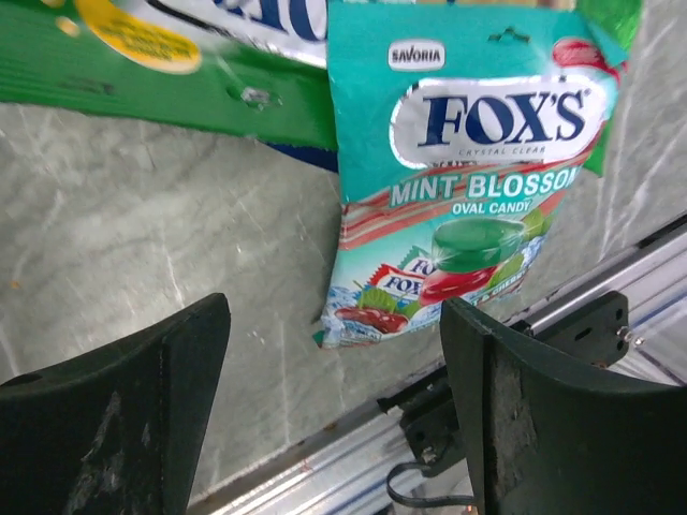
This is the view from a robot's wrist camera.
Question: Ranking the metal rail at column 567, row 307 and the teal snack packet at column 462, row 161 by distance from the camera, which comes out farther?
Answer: metal rail

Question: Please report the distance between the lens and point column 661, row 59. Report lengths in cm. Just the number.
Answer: 25.7

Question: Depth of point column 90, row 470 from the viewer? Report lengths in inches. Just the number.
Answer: 2.7

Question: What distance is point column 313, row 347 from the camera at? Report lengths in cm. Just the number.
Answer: 24.8

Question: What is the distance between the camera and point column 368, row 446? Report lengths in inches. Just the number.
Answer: 11.6

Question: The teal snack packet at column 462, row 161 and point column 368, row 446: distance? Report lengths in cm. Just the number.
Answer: 21.5

